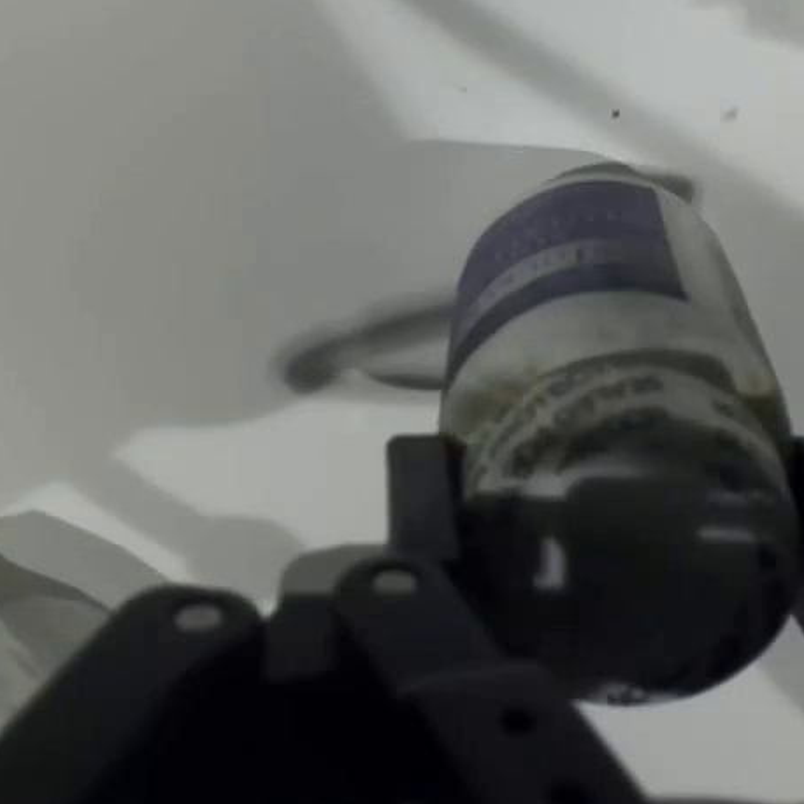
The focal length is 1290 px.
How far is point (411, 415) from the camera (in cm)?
24.9
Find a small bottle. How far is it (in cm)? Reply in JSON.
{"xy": [613, 415], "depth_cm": 14.3}
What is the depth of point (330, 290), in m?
0.238
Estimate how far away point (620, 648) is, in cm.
14.7
